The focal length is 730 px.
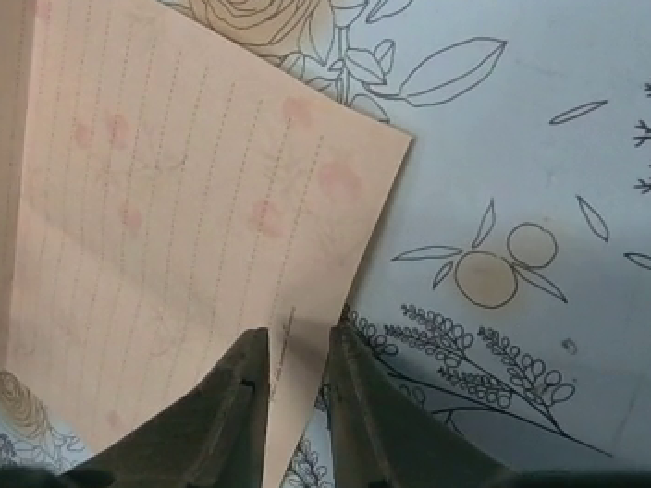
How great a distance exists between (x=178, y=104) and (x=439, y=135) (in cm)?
6.3

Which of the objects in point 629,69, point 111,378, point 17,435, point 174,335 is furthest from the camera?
point 17,435

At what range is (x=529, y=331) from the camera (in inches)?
5.02

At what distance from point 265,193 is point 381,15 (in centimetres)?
4.4

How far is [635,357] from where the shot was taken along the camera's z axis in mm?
118

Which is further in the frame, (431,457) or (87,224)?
(87,224)

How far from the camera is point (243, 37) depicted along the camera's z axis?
0.15 metres

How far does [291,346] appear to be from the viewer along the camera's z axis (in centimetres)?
16.0

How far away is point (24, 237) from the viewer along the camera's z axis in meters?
0.21

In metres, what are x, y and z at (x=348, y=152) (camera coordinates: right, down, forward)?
(0.004, -0.017, 0.139)

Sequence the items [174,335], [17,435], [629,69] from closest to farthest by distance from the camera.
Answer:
[629,69], [174,335], [17,435]

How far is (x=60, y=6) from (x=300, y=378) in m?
0.11

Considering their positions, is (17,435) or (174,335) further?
(17,435)

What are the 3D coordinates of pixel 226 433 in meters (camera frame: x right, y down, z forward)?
(-0.013, 0.024, 0.092)

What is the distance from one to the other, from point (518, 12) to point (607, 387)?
63mm

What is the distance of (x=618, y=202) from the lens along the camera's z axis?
0.11 metres

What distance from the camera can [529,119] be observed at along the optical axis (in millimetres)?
117

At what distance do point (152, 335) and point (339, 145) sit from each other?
0.262 feet

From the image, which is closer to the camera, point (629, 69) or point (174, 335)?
point (629, 69)

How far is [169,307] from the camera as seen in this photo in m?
0.18

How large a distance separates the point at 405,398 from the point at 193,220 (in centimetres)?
7.9

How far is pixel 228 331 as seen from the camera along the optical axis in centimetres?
17.1

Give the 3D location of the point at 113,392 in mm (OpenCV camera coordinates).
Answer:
(-60, 42, 205)
